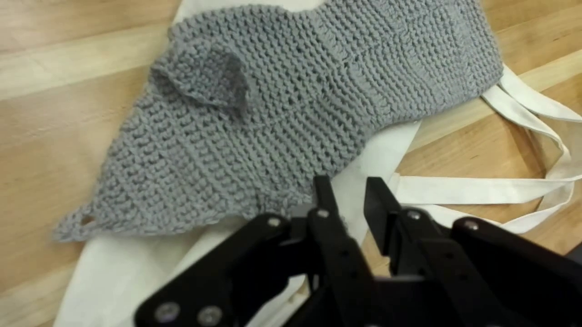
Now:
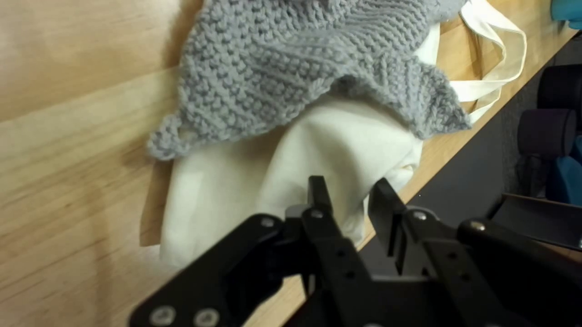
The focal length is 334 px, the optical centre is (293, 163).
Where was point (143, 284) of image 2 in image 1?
out of view
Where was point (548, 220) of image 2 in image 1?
out of view
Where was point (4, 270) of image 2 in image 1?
out of view
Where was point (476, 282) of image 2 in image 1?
on the gripper
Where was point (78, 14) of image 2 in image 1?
out of view
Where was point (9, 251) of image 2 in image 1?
out of view
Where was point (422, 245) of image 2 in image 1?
on the gripper
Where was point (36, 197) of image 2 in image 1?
out of view
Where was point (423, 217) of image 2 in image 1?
on the gripper
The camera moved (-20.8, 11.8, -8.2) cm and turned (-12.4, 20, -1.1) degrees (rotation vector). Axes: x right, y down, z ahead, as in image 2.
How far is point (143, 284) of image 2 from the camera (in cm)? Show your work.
Same point in image 1: out of view, so can't triangulate
Depth by eye ≈ 18.5 cm
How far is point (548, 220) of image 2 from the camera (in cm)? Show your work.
Same point in image 1: out of view, so can't triangulate
Depth by eye ≈ 326.9 cm
